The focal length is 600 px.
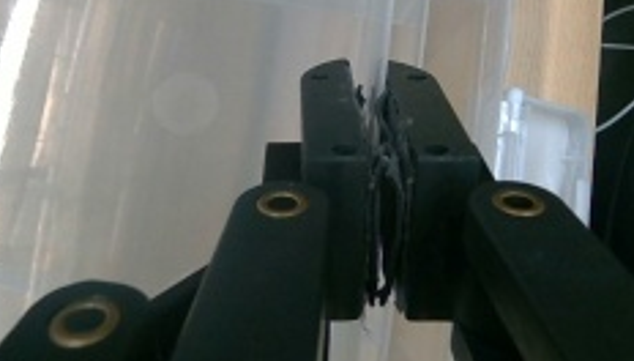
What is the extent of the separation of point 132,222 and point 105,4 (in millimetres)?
88

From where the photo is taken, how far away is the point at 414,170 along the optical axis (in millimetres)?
84

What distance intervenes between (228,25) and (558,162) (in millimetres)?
134

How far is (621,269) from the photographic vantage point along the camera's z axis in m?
0.065

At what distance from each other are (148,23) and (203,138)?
0.171 ft

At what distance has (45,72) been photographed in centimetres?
23.0

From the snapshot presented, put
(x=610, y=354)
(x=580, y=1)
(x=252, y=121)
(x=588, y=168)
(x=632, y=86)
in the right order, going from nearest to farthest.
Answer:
(x=610, y=354)
(x=588, y=168)
(x=252, y=121)
(x=580, y=1)
(x=632, y=86)

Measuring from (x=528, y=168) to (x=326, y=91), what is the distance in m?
0.118

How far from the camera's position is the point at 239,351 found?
5.6 centimetres

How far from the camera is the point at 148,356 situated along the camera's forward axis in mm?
63

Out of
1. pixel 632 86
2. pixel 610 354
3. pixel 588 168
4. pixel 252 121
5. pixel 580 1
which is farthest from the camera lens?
pixel 632 86

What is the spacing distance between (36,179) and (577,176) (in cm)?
19.9

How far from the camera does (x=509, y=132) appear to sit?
0.176 metres

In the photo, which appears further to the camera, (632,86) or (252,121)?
(632,86)

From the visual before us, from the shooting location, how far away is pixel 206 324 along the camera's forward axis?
5.9 centimetres

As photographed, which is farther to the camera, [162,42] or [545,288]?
[162,42]

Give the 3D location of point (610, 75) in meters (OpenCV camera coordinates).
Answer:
(0.162, -0.058, 0.321)

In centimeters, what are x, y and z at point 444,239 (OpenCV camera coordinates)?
(1.8, 0.8, 8.7)

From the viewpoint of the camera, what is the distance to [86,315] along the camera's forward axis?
0.064 meters

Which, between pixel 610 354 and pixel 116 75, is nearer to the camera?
pixel 610 354

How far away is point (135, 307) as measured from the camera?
2.53 inches

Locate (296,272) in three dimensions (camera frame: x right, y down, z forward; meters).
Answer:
(-0.002, 0.010, 0.066)
